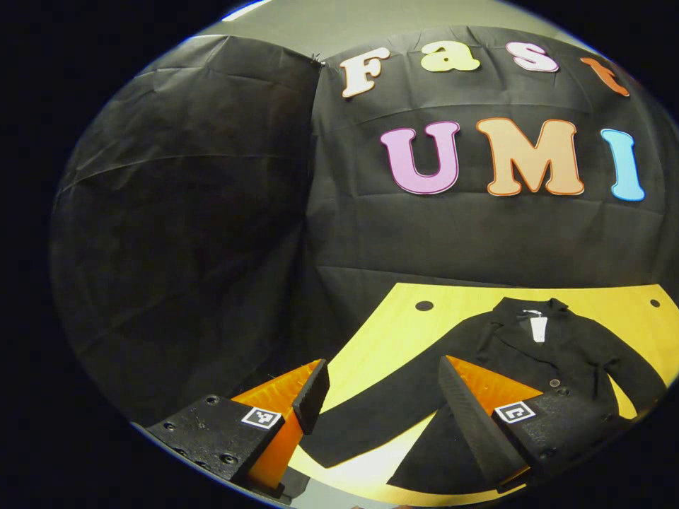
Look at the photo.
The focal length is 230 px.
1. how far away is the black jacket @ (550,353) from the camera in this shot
~24.4cm
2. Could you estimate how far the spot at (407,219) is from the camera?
~79.0cm
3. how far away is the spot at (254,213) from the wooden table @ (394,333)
~60.3cm
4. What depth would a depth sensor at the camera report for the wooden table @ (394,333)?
~50.4cm
